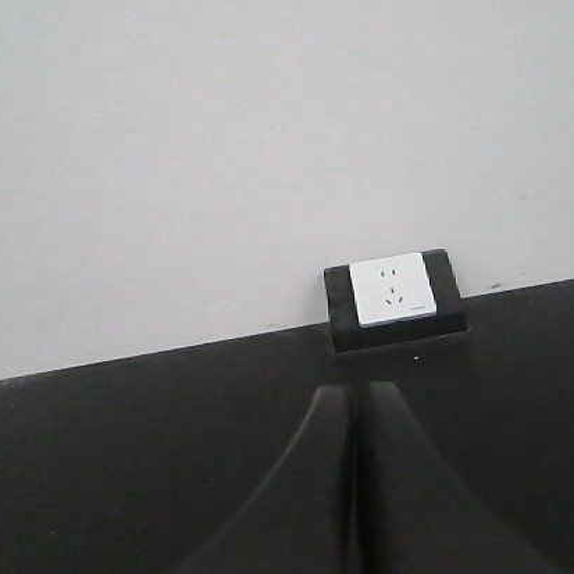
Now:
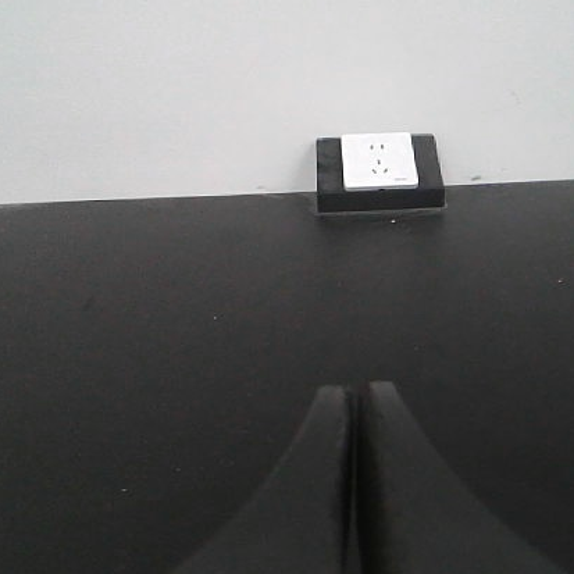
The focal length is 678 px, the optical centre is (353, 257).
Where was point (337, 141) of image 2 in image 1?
[345, 270]
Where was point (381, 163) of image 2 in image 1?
[395, 291]
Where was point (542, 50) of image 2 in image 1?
[548, 150]
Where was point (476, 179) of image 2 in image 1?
[496, 287]
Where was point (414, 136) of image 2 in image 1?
[426, 255]
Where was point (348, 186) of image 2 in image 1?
[363, 323]
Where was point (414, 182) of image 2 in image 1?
[433, 309]
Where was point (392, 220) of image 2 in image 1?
[415, 356]
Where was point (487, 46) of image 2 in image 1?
[489, 154]
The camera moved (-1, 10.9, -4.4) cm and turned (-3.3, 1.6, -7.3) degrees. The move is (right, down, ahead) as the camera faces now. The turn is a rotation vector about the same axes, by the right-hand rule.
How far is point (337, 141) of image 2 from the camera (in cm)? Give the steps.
Same point in image 1: (345, 270)
Lens distortion: small
With the camera's turn undone = (345, 270) rotated by (3.3, -1.6, 7.3) degrees = (327, 229)
Shift in y = 229 − 141 = 88 px
Pixels from centre = 229 − 257 = -28 px
Depth = (focal length × move down − pixels from centre × move ahead) ÷ shift = (678 × 10.9 − (-28) × (-4.4)) ÷ 88 = (7390.2 − 123.2) ÷ 88 = 7267 ÷ 88 = 82.6 cm
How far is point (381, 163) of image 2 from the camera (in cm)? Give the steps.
Same point in image 1: (395, 291)
Lens distortion: small
With the camera's turn undone = (395, 291) rotated by (3.3, -1.6, 7.3) degrees = (374, 256)
Shift in y = 256 − 163 = 93 px
Pixels from centre = 256 − 257 = -1 px
Depth = (focal length × move down − pixels from centre × move ahead) ÷ shift = (678 × 10.9 − (-1) × (-4.4)) ÷ 93 = (7390.2 − 4.4) ÷ 93 = 7385.8 ÷ 93 = 79.4 cm
